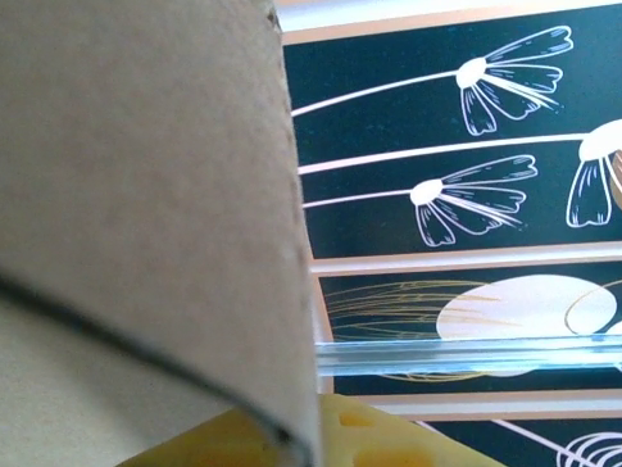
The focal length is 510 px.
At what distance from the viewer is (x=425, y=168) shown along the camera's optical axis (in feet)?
1.664

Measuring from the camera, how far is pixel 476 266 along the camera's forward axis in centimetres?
64.8

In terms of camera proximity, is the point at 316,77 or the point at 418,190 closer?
the point at 316,77

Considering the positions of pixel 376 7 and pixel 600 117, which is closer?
pixel 376 7

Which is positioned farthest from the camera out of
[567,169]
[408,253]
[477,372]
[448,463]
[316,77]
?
[477,372]

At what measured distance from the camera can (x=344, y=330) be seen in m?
0.806

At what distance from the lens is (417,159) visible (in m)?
0.497

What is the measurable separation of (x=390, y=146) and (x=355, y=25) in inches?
5.22

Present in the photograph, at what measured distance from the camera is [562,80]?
0.419 meters

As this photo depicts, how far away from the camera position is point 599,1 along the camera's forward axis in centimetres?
36.5

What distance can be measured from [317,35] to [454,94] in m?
0.129

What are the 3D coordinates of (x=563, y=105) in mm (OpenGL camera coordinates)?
(217, 110, -441)

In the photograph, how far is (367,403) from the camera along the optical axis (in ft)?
2.683

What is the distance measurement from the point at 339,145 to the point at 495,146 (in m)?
0.147

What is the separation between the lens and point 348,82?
1.393 feet

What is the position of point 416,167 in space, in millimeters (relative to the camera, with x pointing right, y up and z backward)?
(104, 65, -506)

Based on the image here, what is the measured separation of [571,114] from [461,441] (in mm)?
527

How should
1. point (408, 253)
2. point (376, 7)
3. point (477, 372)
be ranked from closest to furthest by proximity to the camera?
point (376, 7) < point (408, 253) < point (477, 372)

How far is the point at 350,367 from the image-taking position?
0.842 metres

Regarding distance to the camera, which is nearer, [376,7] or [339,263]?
[376,7]

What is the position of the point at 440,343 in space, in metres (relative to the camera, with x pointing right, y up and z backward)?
(0.209, -0.177, -0.826)

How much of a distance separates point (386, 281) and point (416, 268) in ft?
0.157

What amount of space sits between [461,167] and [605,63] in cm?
14.8
